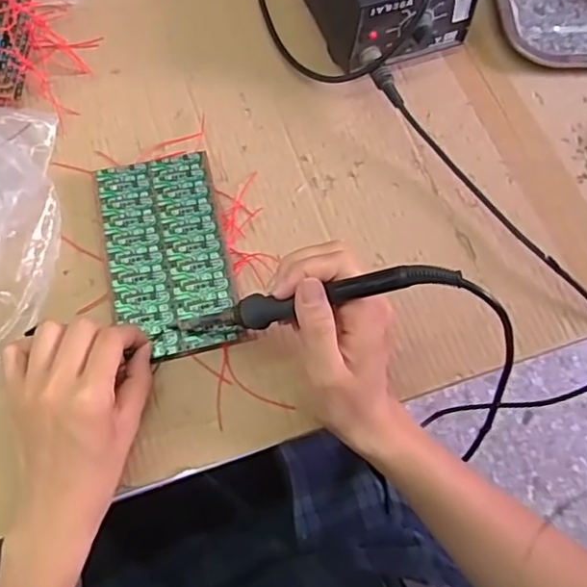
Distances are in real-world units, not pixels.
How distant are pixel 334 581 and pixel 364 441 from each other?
0.175 meters

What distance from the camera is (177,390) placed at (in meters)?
0.449

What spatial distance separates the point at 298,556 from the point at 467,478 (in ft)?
0.661

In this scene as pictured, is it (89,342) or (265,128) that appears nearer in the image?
(89,342)

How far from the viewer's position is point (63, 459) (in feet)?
1.192

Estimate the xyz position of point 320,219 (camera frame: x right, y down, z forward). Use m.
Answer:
(0.021, -0.062, 0.492)

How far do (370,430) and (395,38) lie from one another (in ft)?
1.013

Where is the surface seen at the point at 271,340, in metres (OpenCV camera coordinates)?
(-0.018, 0.032, 0.459)

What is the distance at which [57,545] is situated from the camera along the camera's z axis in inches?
14.40

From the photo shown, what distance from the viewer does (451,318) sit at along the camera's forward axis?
475mm

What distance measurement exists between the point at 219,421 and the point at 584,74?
447mm

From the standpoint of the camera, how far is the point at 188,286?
0.458m

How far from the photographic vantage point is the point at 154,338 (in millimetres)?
444

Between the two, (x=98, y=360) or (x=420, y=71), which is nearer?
(x=98, y=360)

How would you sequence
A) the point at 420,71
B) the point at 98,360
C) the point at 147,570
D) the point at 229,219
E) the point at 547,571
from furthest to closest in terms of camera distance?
the point at 147,570 → the point at 420,71 → the point at 229,219 → the point at 547,571 → the point at 98,360

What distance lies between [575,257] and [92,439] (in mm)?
383

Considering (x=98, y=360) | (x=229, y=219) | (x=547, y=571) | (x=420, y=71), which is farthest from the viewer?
(x=420, y=71)

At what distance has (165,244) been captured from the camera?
465 mm

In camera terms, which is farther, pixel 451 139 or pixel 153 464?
pixel 451 139

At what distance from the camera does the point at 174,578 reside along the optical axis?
57.6 centimetres

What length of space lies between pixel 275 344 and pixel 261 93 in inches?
8.87

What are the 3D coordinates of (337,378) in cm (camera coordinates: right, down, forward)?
(2.4, 4.8, 37.4)

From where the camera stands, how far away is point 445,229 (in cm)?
49.9
